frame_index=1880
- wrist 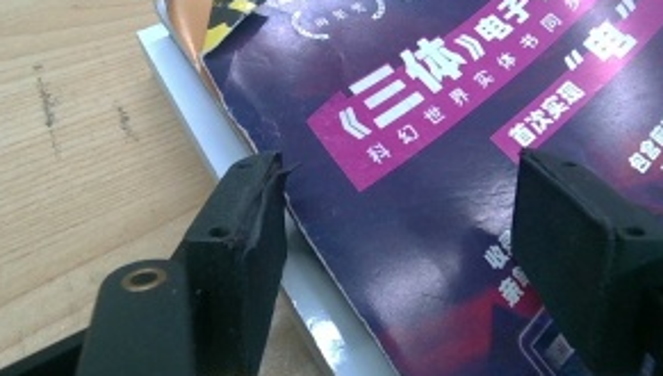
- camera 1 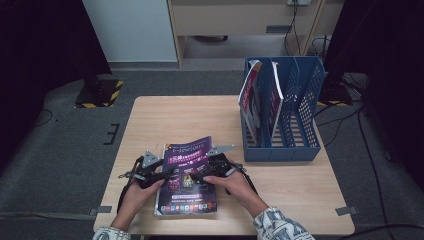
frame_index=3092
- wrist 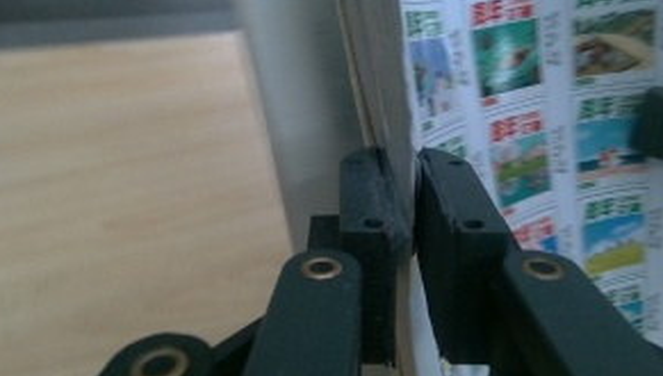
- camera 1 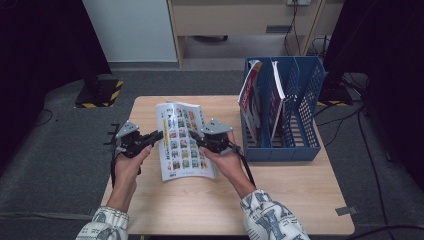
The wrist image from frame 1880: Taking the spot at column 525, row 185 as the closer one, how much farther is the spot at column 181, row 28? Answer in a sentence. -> Compared with the spot at column 525, row 185, the spot at column 181, row 28 is farther from the lens by 35 mm.
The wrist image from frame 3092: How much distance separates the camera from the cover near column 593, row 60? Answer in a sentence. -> Seen from the camera, the cover near column 593, row 60 lies at a depth of 157 mm.
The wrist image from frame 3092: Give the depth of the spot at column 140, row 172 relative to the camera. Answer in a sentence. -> Relative to the camera, the spot at column 140, row 172 sits at a depth of 294 mm.
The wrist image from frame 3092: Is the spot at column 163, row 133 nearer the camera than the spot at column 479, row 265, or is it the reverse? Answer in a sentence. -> Depth-wise, of the spot at column 163, row 133 and the spot at column 479, row 265, the nearer is the spot at column 479, row 265.
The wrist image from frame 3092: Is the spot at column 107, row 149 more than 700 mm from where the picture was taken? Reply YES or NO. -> NO
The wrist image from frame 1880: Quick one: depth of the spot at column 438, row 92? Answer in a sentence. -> Looking through the camera, the spot at column 438, row 92 is about 117 mm away.
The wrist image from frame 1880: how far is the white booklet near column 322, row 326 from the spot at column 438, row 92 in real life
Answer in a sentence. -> Taking depth into account, the spot at column 438, row 92 and the white booklet near column 322, row 326 are 61 mm apart.
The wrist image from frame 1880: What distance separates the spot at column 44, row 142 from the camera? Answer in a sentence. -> The estimated depth of the spot at column 44, row 142 from the camera is 153 mm.
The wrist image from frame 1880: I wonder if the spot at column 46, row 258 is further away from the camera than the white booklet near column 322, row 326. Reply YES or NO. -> YES
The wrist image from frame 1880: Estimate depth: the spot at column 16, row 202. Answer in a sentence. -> The spot at column 16, row 202 is at a depth of 143 mm.
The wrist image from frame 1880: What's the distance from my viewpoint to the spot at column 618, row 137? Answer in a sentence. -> The distance between the camera and the spot at column 618, row 137 comes out to 107 mm.
